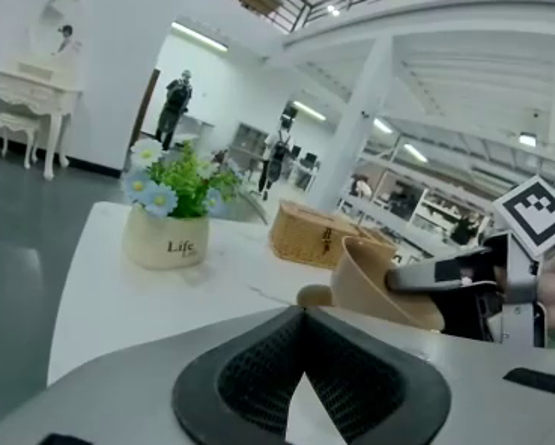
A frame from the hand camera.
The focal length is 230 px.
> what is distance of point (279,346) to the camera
0.09 m
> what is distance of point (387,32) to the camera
1.62 m
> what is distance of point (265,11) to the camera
3.00 m
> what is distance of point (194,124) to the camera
4.25 m
